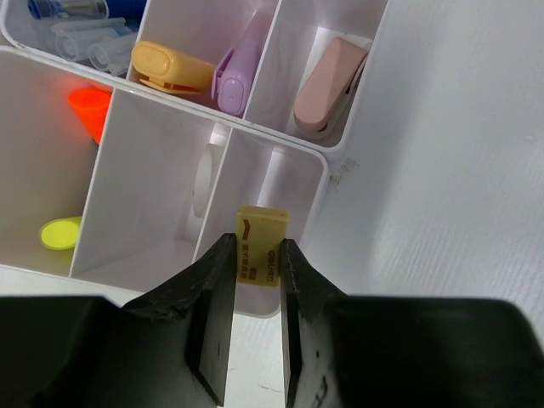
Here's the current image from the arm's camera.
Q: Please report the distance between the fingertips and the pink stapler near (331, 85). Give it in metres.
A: 0.112 metres
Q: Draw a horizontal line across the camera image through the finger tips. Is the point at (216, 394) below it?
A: yes
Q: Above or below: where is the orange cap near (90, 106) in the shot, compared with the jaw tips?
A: above
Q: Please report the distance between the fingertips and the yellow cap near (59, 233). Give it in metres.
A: 0.102 metres
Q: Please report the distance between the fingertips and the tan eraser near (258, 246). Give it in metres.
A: 0.012 metres
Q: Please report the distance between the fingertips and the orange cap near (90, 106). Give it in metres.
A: 0.118 metres
